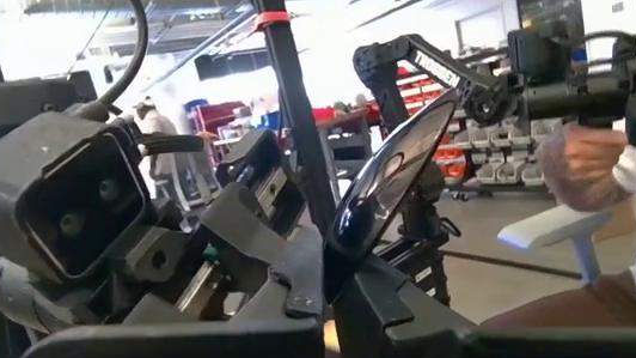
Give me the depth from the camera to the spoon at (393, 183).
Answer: ~8.7 cm
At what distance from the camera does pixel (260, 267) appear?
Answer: ~15.3 cm
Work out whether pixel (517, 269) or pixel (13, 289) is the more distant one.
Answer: Pixel (517, 269)
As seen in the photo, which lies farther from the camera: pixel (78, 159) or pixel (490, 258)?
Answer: Pixel (490, 258)
